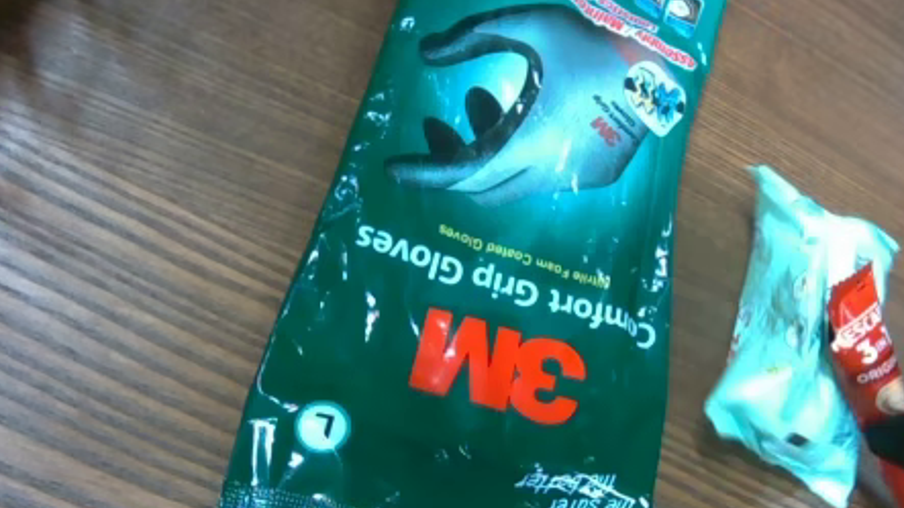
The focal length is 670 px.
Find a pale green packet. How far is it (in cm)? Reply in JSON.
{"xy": [778, 411], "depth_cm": 24.7}
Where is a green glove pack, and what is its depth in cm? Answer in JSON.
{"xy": [441, 474], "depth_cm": 21.0}
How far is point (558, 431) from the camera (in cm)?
22.6
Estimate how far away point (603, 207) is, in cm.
25.3
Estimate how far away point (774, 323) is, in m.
0.26
